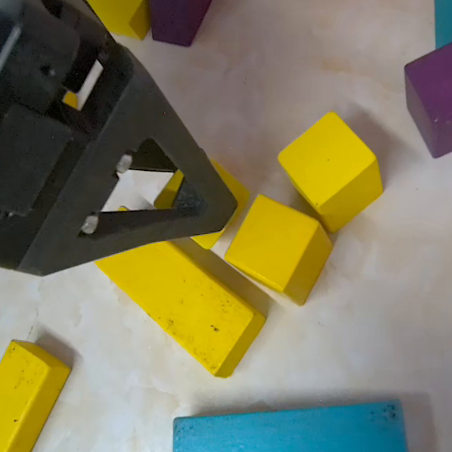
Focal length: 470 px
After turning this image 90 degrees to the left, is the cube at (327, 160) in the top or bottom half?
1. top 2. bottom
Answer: 1
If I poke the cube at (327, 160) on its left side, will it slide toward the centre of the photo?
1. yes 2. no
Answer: 2
